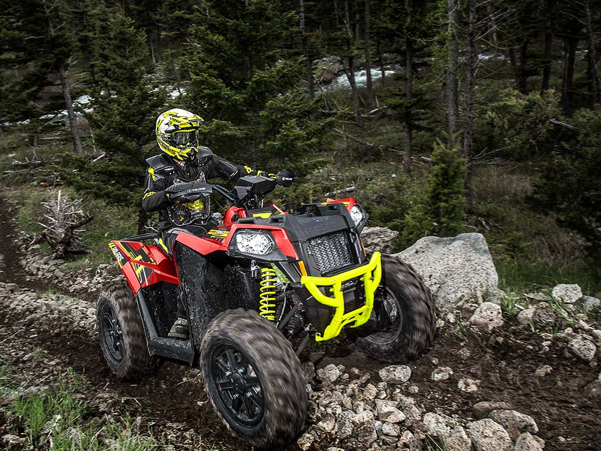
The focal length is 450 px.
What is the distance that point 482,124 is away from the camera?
22842mm

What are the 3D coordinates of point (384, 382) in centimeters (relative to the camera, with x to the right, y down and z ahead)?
(73, 139, 419)

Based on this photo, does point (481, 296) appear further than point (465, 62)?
No

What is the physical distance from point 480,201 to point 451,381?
14.4 m

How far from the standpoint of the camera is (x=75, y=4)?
2593 centimetres

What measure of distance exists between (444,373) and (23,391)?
3.88m

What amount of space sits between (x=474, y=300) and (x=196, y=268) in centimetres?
301

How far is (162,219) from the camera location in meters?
5.24

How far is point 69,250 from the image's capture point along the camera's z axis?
418 inches

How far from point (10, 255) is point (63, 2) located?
24463 mm

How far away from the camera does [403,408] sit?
3.83m

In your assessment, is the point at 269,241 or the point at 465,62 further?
the point at 465,62

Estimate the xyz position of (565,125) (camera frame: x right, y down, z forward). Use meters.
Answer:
(7.94, -3.03, 14.36)

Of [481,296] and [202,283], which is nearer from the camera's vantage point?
[202,283]

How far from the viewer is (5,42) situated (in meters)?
19.2

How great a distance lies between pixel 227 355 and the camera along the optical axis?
363 cm

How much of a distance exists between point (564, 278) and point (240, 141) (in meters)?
7.74

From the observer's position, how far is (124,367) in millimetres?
4841

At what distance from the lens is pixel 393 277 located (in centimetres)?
416

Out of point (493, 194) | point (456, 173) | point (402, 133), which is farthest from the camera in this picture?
point (402, 133)

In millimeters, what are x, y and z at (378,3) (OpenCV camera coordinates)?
(3547, -10250, 20964)

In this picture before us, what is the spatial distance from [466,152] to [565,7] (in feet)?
53.2

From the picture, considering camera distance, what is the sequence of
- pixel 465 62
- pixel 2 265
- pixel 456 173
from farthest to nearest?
pixel 465 62 → pixel 2 265 → pixel 456 173
